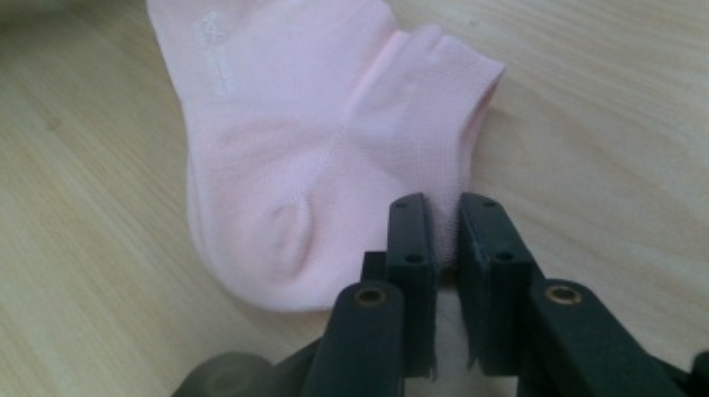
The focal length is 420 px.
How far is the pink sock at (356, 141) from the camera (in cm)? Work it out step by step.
Real span ≈ 8.7 cm
Edges: (188, 141), (473, 141)
Span in the image = 473 - 188 = 285 px
Distance from the camera = focal length · real span / span in the image = 420 · 8.7 / 285 = 12.8 cm
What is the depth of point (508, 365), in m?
0.075
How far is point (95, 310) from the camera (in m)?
0.116
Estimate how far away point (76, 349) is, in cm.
11.1
